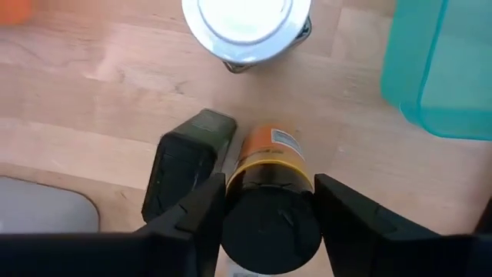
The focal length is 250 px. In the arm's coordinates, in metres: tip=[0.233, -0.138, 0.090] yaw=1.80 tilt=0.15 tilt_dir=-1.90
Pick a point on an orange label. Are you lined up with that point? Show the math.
Orange label: at (270, 158)
Spot straight below the gripper: (271, 181)
Error right in the picture: about -0.001 m
Error up in the picture: about 0.009 m
Picture right, in the arm's axes = (cos(yaw), sin(yaw)) = (cos(1.80), sin(1.80)) = (-0.227, 0.974)
Picture up, in the arm's axes = (-sin(yaw), cos(yaw)) = (-0.974, -0.227)
Move = error right * picture right + error up * picture up = -0.001 * (-0.227, 0.974) + 0.009 * (-0.974, -0.227) = (-0.009, -0.003) m
Goal = tip + move = (0.233, -0.138) + (-0.009, -0.003) = (0.224, -0.141) m
Length of the move = sqrt((-0.009)^2 + (-0.003)^2) = 0.009 m
Lined up (within 0.02 m)? 0.009 < 0.02, so yes
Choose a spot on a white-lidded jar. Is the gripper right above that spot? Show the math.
White-lidded jar: at (246, 24)
Spot straight below the gripper: (271, 181)
Error right in the picture: about -0.009 m
Error up in the picture: about 0.062 m
Picture right, in the arm's axes = (cos(yaw), sin(yaw)) = (cos(1.80), sin(1.80)) = (-0.227, 0.974)
Picture up, in the arm's axes = (-sin(yaw), cos(yaw)) = (-0.974, -0.227)
Move = error right * picture right + error up * picture up = -0.009 * (-0.227, 0.974) + 0.062 * (-0.974, -0.227) = (-0.058, -0.023) m
Goal = tip + move = (0.233, -0.138) + (-0.058, -0.023) = (0.175, -0.161) m
Length of the move = sqrt((-0.058)^2 + (-0.023)^2) = 0.062 m
Lined up (within 0.02 m)? 0.062 >= 0.02, so no
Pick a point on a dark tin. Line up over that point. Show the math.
Dark tin: at (189, 165)
Spot straight below the gripper: (271, 181)
Error right in the picture: about -0.042 m
Error up in the picture: about 0.000 m
Picture right, in the arm's axes = (cos(yaw), sin(yaw)) = (cos(1.80), sin(1.80)) = (-0.227, 0.974)
Picture up, in the arm's axes = (-sin(yaw), cos(yaw)) = (-0.974, -0.227)
Move = error right * picture right + error up * picture up = -0.042 * (-0.227, 0.974) + 0.000 * (-0.974, -0.227) = (0.010, -0.041) m
Goal = tip + move = (0.233, -0.138) + (0.010, -0.041) = (0.243, -0.179) m
Length of the move = sqrt(0.010^2 + (-0.041)^2) = 0.042 m
Lined up to begin with (within 0.02 m)? 0.042 >= 0.02, so no
